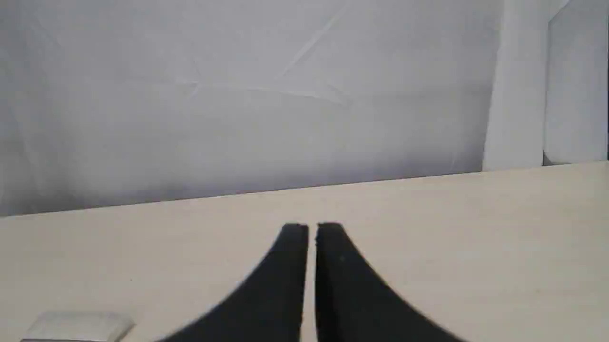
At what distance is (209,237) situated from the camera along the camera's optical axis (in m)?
0.57

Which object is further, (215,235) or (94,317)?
(215,235)

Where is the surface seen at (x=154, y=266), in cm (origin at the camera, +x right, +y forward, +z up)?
(-18.3, 52.1, -12.9)

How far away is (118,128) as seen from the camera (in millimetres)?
705

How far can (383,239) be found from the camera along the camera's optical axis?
0.53 metres

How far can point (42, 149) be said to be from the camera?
0.72 meters

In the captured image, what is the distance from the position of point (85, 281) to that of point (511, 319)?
1.506 feet

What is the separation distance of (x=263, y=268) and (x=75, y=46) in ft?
2.28

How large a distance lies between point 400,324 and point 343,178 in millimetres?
666

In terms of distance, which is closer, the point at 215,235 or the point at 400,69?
the point at 215,235

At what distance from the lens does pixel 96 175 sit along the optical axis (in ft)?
2.41

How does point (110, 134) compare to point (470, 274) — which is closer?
point (470, 274)

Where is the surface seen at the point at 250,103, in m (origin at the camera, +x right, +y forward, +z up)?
(-0.087, 0.688, 0.092)

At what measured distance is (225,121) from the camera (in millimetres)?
698

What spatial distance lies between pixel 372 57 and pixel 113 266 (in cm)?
46.7

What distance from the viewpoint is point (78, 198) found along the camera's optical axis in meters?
0.75

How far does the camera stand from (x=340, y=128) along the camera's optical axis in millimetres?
700

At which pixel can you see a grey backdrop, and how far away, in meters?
(238,94), 0.682 meters
